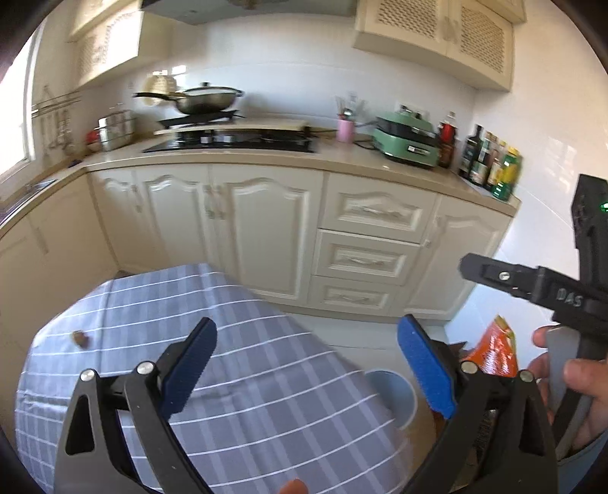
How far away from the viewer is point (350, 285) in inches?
39.89

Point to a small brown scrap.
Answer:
(81,338)

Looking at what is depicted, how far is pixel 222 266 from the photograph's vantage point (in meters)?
1.029

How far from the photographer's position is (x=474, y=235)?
779mm

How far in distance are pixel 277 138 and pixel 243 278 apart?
65.3 cm

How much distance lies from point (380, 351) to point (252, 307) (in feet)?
3.107

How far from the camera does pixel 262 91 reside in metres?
1.028

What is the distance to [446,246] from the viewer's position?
83.2cm

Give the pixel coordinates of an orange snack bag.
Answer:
(496, 353)

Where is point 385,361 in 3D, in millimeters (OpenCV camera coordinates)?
(384, 521, 1003)

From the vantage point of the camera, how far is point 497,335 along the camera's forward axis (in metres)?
0.658

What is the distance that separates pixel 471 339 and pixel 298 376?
108.9 cm

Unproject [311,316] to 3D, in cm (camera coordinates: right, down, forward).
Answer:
(2.8, 32.5, 119.2)

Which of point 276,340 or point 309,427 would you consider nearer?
point 309,427

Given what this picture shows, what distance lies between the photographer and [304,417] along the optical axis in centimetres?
20.4

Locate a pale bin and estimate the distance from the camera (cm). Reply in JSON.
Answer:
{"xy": [395, 395], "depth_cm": 70.0}

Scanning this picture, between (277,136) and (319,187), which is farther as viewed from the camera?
(277,136)

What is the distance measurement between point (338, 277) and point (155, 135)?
1451 mm

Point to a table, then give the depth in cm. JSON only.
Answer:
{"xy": [266, 380], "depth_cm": 23.5}

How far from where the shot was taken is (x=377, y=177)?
710 millimetres

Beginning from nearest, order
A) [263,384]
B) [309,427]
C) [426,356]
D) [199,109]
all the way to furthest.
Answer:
[426,356] → [309,427] → [263,384] → [199,109]
